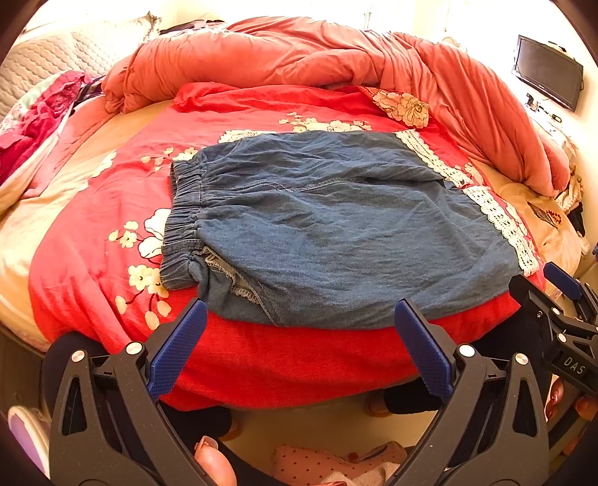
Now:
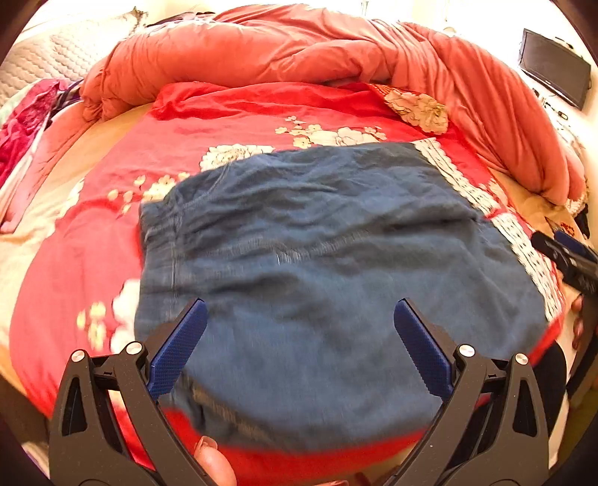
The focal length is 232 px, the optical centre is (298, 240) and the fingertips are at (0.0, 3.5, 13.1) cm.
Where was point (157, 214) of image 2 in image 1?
[187, 167]
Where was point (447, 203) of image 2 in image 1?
[414, 167]
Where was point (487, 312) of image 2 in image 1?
[451, 244]
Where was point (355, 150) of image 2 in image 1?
[342, 134]
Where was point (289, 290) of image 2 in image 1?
[283, 206]
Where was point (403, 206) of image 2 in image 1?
[373, 164]
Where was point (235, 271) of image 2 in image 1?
[245, 195]
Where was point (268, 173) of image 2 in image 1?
[272, 144]
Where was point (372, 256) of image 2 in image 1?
[347, 193]
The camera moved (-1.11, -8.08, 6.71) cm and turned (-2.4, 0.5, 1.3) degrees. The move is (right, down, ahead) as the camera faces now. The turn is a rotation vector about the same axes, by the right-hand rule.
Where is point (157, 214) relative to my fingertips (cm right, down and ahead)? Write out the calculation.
In image 1: (187, 167)
Lens distortion: too large to triangulate
Depth ≈ 20.9 cm
Right of the camera ≈ -14.6 cm
Down from the camera ≈ -2.6 cm
Offset = (right, down, depth) − fingertips = (-14.6, -2.6, 20.9) − (0.0, 3.5, 13.1) = (-14.6, -6.1, 7.8) cm
Between the fingers? no
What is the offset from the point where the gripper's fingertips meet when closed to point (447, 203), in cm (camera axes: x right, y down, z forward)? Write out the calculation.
In image 1: (414, 167)
Lens distortion: too large to triangulate
Depth ≈ 23.6 cm
Right of the camera ≈ 18.2 cm
Down from the camera ≈ -4.5 cm
Offset = (right, down, depth) − fingertips = (18.2, -4.5, 23.6) − (0.0, 3.5, 13.1) = (18.2, -8.0, 10.5) cm
Between the fingers? no
